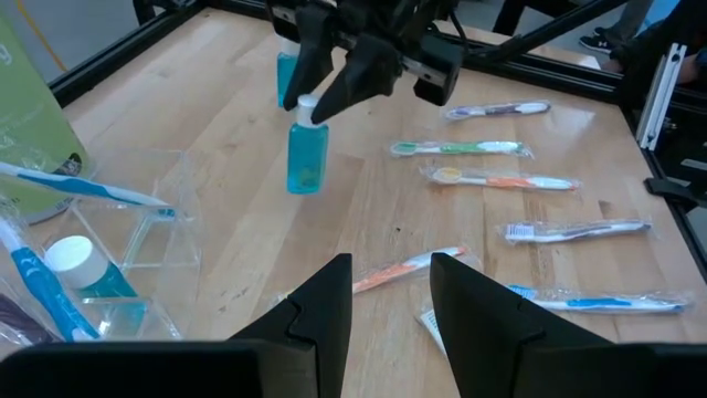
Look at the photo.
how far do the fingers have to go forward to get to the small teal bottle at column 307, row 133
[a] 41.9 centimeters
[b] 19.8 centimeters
b

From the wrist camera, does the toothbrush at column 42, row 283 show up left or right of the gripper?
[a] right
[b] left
b

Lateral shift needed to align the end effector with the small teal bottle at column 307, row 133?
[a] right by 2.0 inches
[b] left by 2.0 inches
b

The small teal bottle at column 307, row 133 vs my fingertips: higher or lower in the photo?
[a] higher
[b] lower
a

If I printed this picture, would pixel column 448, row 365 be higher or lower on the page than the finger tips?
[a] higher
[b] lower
b

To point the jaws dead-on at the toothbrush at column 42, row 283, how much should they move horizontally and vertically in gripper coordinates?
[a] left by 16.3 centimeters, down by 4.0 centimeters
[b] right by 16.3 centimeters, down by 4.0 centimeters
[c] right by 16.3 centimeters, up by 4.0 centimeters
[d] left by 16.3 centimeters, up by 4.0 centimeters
a

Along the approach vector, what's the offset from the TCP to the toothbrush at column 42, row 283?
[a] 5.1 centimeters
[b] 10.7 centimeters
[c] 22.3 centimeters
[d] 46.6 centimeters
a

